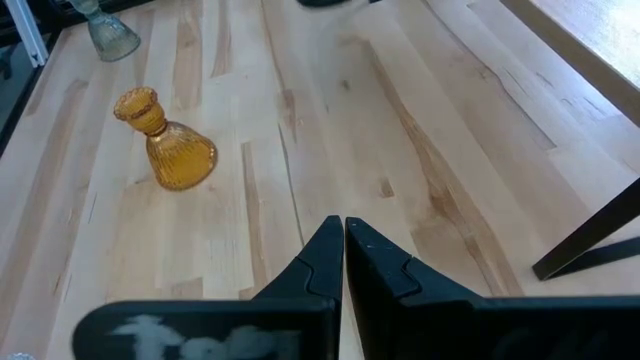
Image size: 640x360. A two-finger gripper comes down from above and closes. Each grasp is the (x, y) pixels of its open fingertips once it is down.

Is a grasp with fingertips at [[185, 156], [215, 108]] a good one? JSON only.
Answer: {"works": false, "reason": "misses"}

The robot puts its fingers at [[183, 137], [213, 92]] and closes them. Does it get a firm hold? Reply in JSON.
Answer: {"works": false, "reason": "misses"}

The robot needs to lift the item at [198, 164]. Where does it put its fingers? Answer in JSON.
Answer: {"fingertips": [[129, 149], [185, 109]]}

